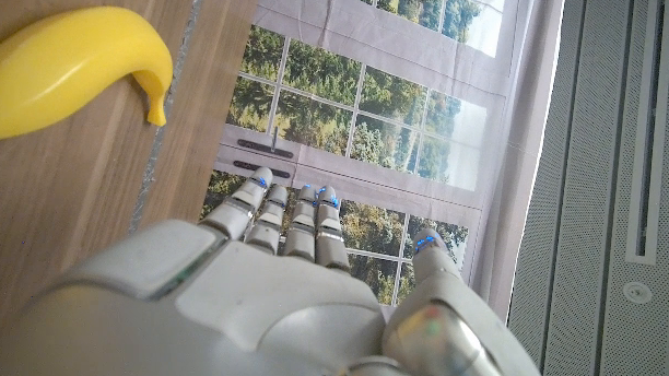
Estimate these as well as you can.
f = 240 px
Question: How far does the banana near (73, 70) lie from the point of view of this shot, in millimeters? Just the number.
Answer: 133

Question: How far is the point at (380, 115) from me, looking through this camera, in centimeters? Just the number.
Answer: 65.6

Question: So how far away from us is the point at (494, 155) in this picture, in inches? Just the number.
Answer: 28.7

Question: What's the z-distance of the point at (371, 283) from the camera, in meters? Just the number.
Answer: 0.628

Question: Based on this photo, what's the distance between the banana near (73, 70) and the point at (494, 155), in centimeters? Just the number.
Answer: 85.6

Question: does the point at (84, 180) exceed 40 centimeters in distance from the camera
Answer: no

